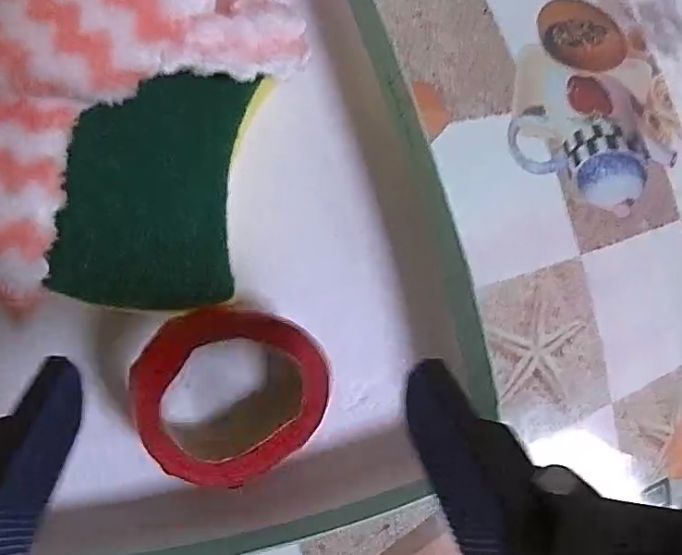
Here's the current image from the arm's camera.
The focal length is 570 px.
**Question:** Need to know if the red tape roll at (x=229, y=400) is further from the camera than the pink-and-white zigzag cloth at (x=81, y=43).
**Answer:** Yes

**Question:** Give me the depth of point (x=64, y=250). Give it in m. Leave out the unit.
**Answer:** 0.138

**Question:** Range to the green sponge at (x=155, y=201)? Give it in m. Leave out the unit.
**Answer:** 0.147

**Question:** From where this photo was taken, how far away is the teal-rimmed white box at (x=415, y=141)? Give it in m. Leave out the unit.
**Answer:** 0.174

